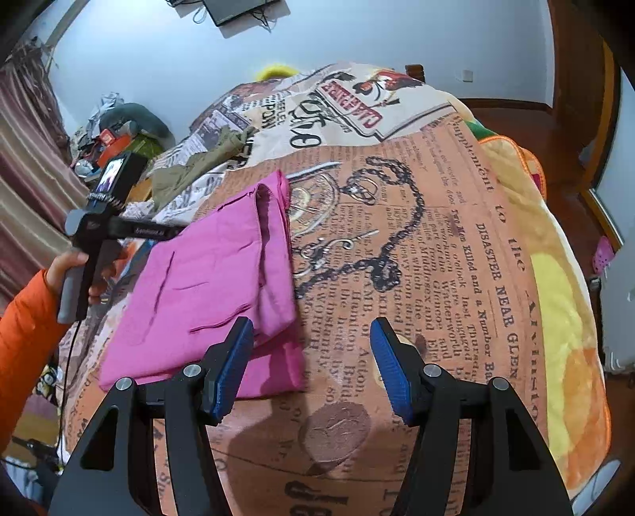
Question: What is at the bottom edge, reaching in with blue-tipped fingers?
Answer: a black robot gripper

Question: In this picture, how far from the camera is the newsprint blanket at (457,246)?
Answer: Approximately 7.7 inches.

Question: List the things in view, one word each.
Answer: bed, blanket, cloth, gripper, hand, curtain, wall, floor

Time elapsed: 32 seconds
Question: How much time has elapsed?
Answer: 32 seconds have elapsed.

Question: The spot at pixel (299,187) — depth?
Answer: Approximately 11.9 inches.

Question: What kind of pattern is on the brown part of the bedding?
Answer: vintage newspaper print

Question: distance camera the spot at pixel (353,114)
Answer: Approximately 15.7 inches.

